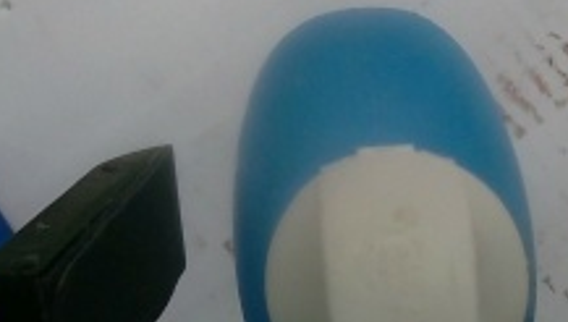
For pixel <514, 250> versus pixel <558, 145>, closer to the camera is pixel <514, 250>.
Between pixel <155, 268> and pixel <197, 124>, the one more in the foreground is pixel <155, 268>.
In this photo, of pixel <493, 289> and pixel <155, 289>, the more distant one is pixel <155, 289>.
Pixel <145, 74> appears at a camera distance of 0.272 m.
